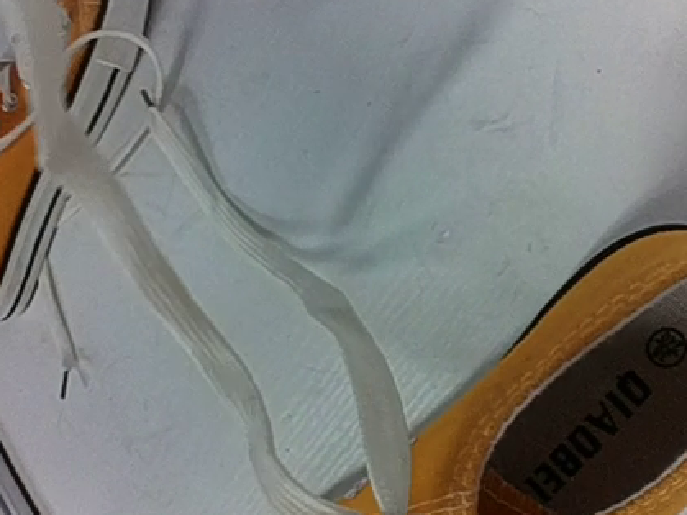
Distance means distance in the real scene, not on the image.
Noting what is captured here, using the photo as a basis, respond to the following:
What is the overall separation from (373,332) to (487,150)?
0.075 metres

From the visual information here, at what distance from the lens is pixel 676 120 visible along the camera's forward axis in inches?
6.03

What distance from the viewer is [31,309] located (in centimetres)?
31.2

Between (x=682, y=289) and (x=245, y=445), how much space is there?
0.173 m

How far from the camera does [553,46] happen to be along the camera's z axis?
0.175 meters

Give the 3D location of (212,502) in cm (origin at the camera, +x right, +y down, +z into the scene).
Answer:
(-5.9, 10.7, 22.9)

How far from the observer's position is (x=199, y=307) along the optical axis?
0.789 ft

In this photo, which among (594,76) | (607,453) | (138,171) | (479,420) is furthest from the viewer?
(138,171)

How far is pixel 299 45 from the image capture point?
22.8 cm

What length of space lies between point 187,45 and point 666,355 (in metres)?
0.249

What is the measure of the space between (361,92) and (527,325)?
10.7cm

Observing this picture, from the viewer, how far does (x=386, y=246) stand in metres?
0.199

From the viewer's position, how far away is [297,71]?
0.744 feet

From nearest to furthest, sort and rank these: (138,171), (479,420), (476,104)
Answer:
(479,420) < (476,104) < (138,171)

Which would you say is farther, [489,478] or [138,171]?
[138,171]

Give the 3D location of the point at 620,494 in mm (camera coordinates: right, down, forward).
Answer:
(80, 71, 142)

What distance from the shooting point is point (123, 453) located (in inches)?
10.22

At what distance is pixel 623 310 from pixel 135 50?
0.885 ft

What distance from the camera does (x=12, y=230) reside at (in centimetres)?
27.9

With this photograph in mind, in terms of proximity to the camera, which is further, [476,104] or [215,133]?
[215,133]

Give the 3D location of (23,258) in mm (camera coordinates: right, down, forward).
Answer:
(-185, 1, 292)

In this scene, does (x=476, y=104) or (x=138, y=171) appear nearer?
(x=476, y=104)

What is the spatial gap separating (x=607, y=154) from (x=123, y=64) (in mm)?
241
